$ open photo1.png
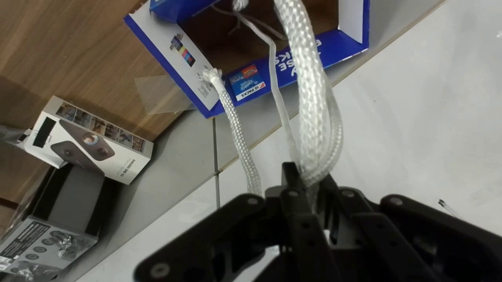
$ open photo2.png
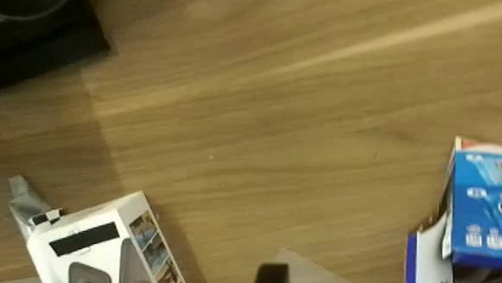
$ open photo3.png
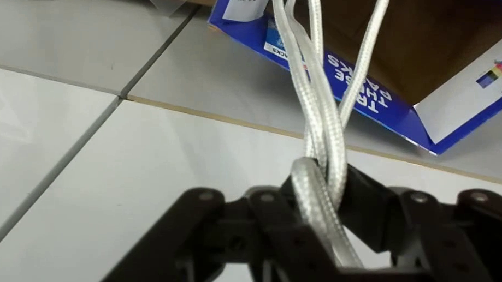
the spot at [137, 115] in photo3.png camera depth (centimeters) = 36
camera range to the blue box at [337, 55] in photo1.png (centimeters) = 38
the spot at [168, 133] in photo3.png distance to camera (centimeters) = 34
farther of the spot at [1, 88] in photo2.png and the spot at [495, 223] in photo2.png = spot at [1, 88] in photo2.png
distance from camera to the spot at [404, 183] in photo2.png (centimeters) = 65
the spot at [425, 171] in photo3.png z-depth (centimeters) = 37
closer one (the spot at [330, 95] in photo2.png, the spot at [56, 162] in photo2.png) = spot at [330, 95] in photo2.png
